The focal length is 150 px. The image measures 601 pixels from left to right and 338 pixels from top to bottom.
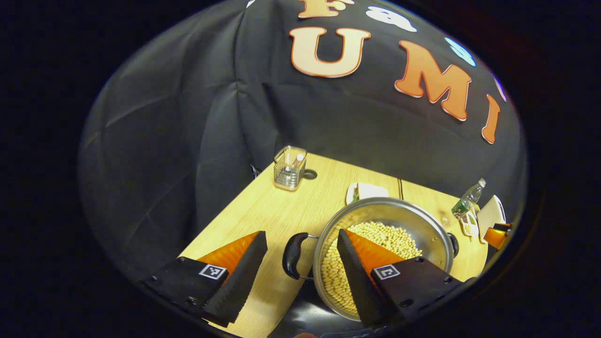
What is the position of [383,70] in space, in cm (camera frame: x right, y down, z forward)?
(27.8, -38.2, 32.8)

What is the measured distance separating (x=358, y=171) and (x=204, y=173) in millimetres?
734

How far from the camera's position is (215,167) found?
695 mm

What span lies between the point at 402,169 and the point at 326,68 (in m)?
0.56

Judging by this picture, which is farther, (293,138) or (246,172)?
(246,172)

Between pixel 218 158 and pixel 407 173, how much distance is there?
0.92 m

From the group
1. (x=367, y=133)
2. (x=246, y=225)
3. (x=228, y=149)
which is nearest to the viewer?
(x=246, y=225)

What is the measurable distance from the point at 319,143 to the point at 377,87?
35.7 cm

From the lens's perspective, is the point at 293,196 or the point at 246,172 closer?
the point at 293,196

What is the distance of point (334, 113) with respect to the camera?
507mm

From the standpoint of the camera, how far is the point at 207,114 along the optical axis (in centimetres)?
55.9

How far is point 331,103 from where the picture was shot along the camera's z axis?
482 millimetres

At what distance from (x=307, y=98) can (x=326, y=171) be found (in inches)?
12.91

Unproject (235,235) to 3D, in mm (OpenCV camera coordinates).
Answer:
(-171, 193, 342)

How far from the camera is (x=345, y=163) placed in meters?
0.65

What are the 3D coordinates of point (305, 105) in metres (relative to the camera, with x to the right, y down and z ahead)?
(0.022, -0.281, 0.515)

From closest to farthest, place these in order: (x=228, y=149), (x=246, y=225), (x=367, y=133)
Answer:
(x=246, y=225) → (x=367, y=133) → (x=228, y=149)

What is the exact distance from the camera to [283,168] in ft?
1.55

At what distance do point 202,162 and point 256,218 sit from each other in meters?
0.46

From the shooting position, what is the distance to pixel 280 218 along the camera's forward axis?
41.0 cm

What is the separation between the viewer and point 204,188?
2.177 ft

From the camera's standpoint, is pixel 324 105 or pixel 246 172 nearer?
pixel 324 105

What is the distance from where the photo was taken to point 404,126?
44.2 cm
